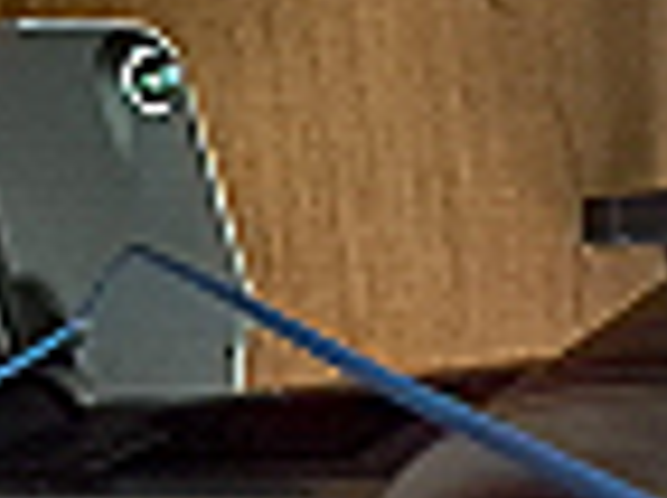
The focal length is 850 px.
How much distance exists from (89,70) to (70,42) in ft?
0.09

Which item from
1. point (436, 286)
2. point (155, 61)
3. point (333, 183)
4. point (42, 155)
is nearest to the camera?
point (42, 155)

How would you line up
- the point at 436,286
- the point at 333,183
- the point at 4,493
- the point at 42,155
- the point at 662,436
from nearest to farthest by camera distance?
the point at 662,436 → the point at 4,493 → the point at 42,155 → the point at 333,183 → the point at 436,286

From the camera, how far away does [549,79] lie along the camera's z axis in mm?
2051

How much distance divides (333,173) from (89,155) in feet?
2.49

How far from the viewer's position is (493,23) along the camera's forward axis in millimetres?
1858

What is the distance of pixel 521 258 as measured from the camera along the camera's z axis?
1830mm

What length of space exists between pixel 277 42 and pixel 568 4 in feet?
3.76

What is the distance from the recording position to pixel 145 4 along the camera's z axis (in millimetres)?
1074

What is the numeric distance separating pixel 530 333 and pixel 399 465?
1.62 metres

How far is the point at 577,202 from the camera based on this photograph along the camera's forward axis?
2084 millimetres

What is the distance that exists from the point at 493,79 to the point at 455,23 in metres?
0.16

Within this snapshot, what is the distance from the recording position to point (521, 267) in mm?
1824

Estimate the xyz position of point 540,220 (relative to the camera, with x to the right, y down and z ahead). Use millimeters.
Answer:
(421, -63, 1921)

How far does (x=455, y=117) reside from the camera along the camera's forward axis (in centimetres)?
169.2

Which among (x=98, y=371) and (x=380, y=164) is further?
(x=380, y=164)

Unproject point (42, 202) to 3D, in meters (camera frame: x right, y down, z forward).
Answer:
(-0.209, -0.033, 0.590)

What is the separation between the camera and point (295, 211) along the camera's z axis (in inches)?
50.72

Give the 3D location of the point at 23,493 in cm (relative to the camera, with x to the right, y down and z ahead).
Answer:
(-11.6, 9.3, 31.1)

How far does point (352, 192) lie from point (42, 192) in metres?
0.85

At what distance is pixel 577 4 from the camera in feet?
7.33

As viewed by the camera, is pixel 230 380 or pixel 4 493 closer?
pixel 4 493
